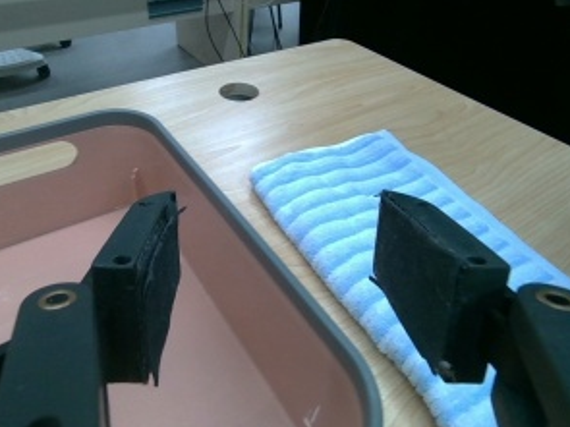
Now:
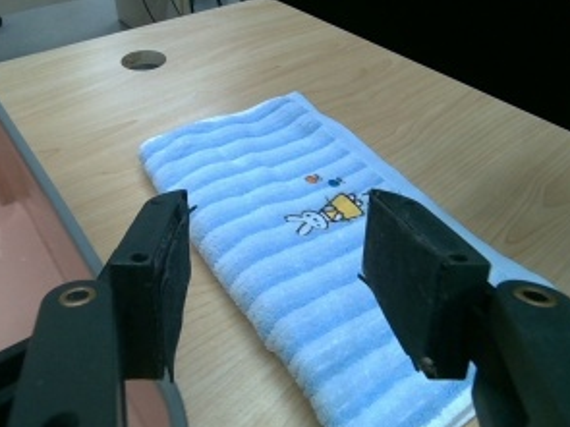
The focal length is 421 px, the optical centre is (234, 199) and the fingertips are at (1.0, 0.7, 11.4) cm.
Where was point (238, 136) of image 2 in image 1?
[336, 166]
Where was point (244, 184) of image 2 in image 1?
[347, 209]
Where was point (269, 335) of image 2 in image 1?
[383, 338]
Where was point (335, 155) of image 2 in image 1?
[424, 189]
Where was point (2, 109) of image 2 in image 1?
[167, 132]
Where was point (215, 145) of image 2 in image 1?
[317, 173]
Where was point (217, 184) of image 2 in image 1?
[324, 207]
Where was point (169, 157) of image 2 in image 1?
[278, 181]
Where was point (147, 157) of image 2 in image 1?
[259, 179]
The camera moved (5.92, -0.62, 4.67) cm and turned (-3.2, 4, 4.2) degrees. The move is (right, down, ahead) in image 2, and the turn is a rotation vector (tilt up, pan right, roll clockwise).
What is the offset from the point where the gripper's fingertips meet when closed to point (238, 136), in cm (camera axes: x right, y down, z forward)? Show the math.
Match in image 1: (336, 166)
Lens distortion: small
With the camera's turn undone = (336, 166) rotated by (3.2, -4, -4.2) degrees = (302, 137)
Parallax in x = 302 - 238 = 64 px
Pixels from centre = 302 - 234 = 68 px
Depth = (focal length * move right - pixels from centre * move ahead) / parallax = (421 * 5.92 - 68 * 4.67) / 64 = (2492.32 - 317.56) / 64 = 2174.76 / 64 = 34.0 cm
Right of the camera = (x - centre x) * depth / focal length = (238 - 234) * 34.0 / 421 = 0.3 cm
Down from the camera = (y - centre y) * depth / focal length = (136 - 199) * 34.0 / 421 = -5.1 cm
From the fingertips = (right, down, depth) - fingertips = (0.3, -5.1, 34.0) - (1.0, 0.7, 11.4) = (-0.7, -5.8, 22.6) cm
Between the fingers? no
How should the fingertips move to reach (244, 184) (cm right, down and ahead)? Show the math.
Match in image 1: (347, 209)
Lens distortion: small
With the camera's turn undone = (347, 209) rotated by (3.2, -4, -4.2) degrees = (316, 178)
Parallax in x = 316 - 244 = 72 px
Pixels from centre = 316 - 234 = 82 px
Depth = (focal length * move right - pixels from centre * move ahead) / parallax = (421 * 5.92 - 82 * 4.67) / 72 = (2492.32 - 382.94) / 72 = 2109.38 / 72 = 29.3 cm
Right of the camera = (x - centre x) * depth / focal length = (244 - 234) * 29.3 / 421 = 0.7 cm
Down from the camera = (y - centre y) * depth / focal length = (184 - 199) * 29.3 / 421 = -1.0 cm
From the fingertips = (right, down, depth) - fingertips = (0.7, -1.0, 29.3) - (1.0, 0.7, 11.4) = (-0.3, -1.7, 17.9) cm
Between the fingers? no
